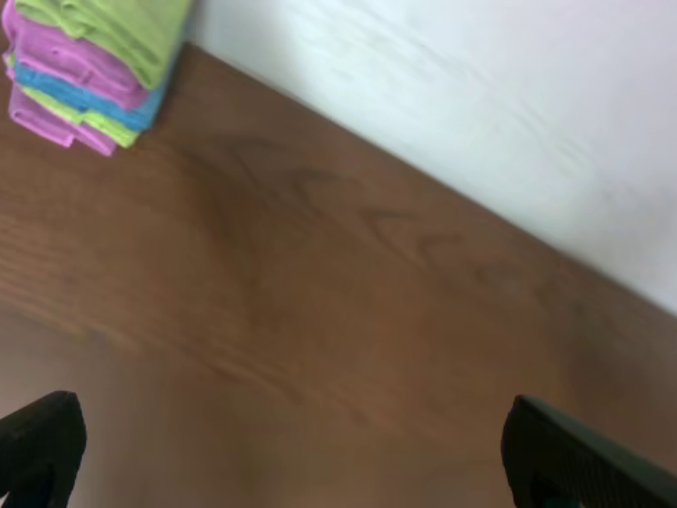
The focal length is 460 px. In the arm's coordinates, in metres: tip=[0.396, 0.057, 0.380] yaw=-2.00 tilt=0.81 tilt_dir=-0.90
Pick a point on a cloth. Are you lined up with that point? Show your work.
Cloth: at (62, 57)
Where the gripper would land if it went straight down: (109, 378)
Error right in the picture ≈ -0.072 m
Error up in the picture ≈ 0.254 m
Picture right, in the arm's axes = (cos(yaw), sin(yaw)) = (cos(-2.00), sin(-2.00)) = (-0.416, -0.909)
Picture up, in the arm's axes = (-sin(yaw), cos(yaw)) = (0.909, -0.416)
Move = error right × picture right + error up × picture up = -0.072 × (-0.416, -0.909) + 0.254 × (0.909, -0.416) = (0.261, -0.040) m
Target = tip + move = (0.396, 0.057) + (0.261, -0.040) = (0.657, 0.017) m
Distance to move = √(0.261² + (-0.040)²) = 0.264 m
Lined up (within 0.02 m)? 0.264 ≥ 0.02, so no
